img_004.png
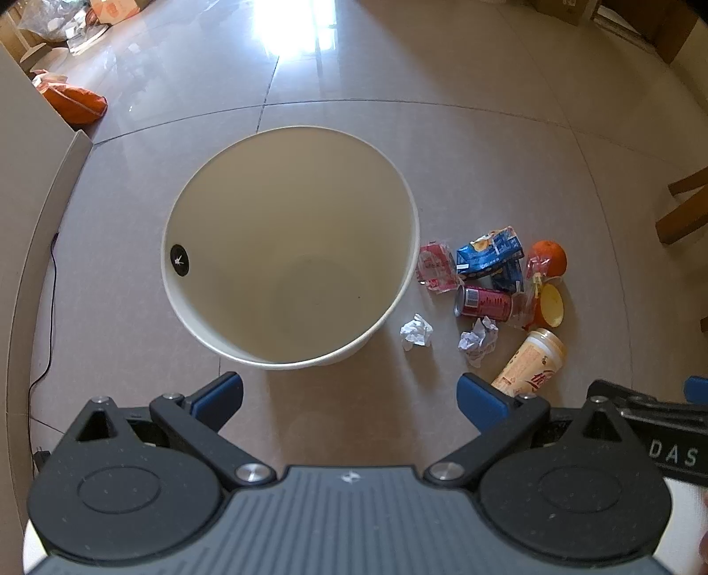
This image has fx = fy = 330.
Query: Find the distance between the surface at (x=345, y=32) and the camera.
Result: 75 centimeters
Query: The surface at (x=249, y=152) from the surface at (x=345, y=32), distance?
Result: 76 centimeters
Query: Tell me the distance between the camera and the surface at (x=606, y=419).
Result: 7 centimeters
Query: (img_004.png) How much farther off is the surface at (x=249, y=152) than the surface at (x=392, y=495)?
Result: 27 centimeters
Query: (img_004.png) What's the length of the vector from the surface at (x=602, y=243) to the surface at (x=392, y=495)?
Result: 76 centimeters
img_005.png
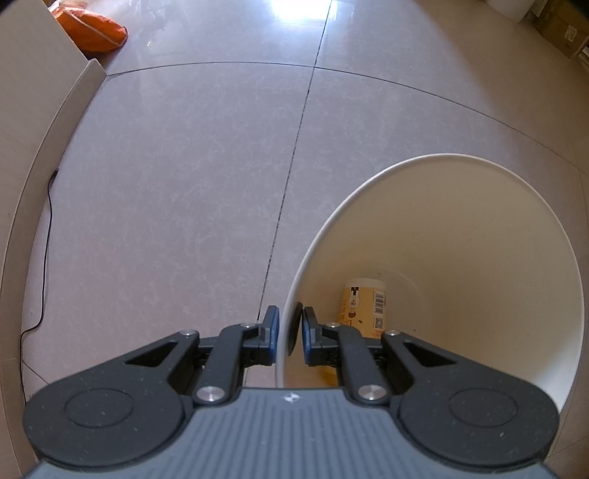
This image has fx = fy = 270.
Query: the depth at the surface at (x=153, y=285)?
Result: 40 centimeters
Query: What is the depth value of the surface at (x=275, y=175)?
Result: 42 centimeters
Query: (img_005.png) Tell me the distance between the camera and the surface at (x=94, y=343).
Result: 38 centimeters
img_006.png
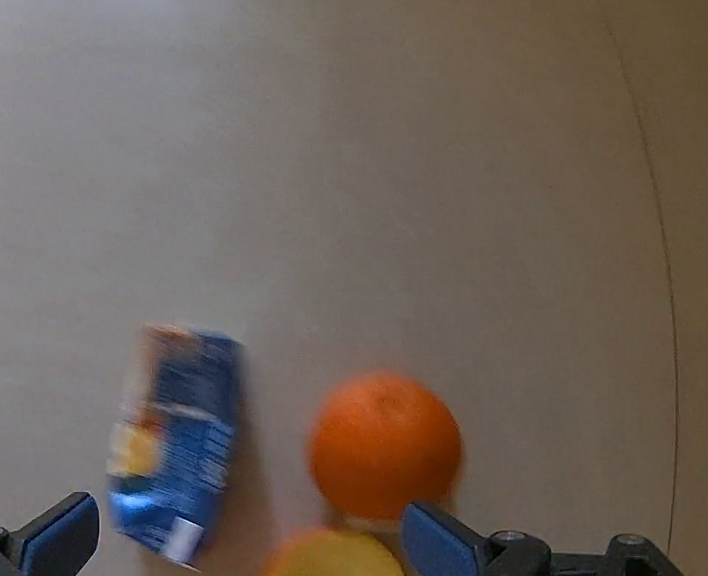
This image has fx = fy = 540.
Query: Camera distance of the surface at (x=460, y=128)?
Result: 36 centimeters
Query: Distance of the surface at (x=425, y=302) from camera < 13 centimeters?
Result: no
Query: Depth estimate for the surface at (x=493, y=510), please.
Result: 28 centimeters
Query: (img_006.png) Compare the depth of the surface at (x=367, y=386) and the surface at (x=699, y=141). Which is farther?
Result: the surface at (x=699, y=141)
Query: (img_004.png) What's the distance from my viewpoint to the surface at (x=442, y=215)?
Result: 57 centimeters
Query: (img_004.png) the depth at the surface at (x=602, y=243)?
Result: 56 centimeters
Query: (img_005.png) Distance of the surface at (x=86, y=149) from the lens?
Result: 45 centimeters
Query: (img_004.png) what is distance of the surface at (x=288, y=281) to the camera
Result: 54 centimeters
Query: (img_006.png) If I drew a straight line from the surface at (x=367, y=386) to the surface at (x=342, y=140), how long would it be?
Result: 17 centimeters
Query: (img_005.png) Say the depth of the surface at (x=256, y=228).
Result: 41 centimeters
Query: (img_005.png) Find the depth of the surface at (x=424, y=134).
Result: 44 centimeters
